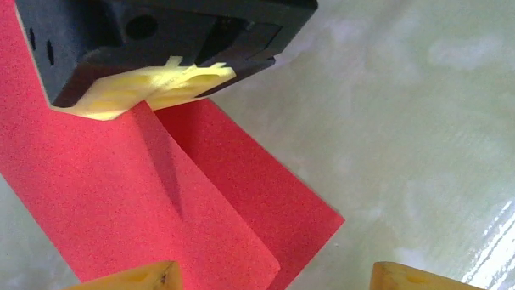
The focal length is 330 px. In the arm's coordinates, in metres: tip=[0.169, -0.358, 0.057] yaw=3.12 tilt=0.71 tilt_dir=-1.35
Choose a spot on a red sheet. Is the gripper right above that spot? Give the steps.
Red sheet: at (260, 213)
Spot straight below the gripper: (296, 244)
Error right in the picture ~ -0.015 m
Error up in the picture ~ 0.013 m
Picture right, in the arm's axes = (cos(yaw), sin(yaw)) = (cos(3.12), sin(3.12)) = (-1.000, 0.022)
Picture up, in the arm's axes = (-sin(yaw), cos(yaw)) = (-0.022, -1.000)
Move = error right * picture right + error up * picture up = -0.015 * (-1.000, 0.022) + 0.013 * (-0.022, -1.000) = (0.015, -0.013) m
New position = tip + move = (0.169, -0.358) + (0.015, -0.013) = (0.184, -0.371) m
Length of the move = sqrt(0.015**2 + (-0.013)**2) = 0.01985 m
Lined up (within 0.02 m)? 0.01985 < 0.02, so yes
